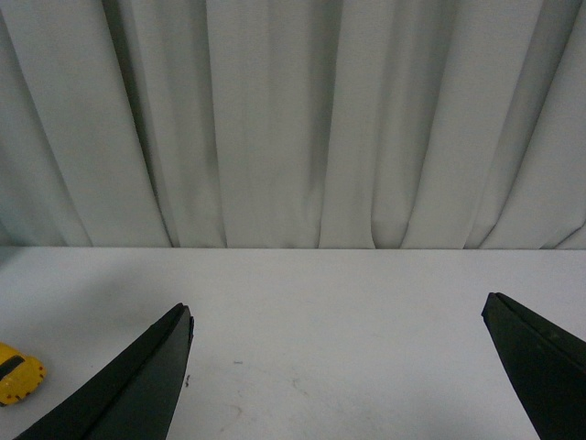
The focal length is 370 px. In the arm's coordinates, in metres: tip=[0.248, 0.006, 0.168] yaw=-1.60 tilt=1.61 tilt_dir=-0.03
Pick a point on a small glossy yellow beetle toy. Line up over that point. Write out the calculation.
Small glossy yellow beetle toy: at (23, 373)
Going straight down, the gripper lands: below the image
Error right in the image ≈ -0.278 m
Error up in the image ≈ 0.167 m
Image right, in the arm's axes = (cos(yaw), sin(yaw)) = (cos(-1.60), sin(-1.60)) = (-0.029, -1.000)
Image up, in the arm's axes = (-sin(yaw), cos(yaw)) = (1.000, -0.029)
Move = error right · image right + error up · image up = -0.278 · (-0.029, -1.000) + 0.167 · (1.000, -0.029) = (0.175, 0.273) m
New position = tip + move = (0.248, 0.006) + (0.175, 0.273) = (0.423, 0.279) m
Length of the move = √(0.175² + 0.273²) = 0.324 m
Lined up already (within 0.02 m)? 0.324 ≥ 0.02, so no
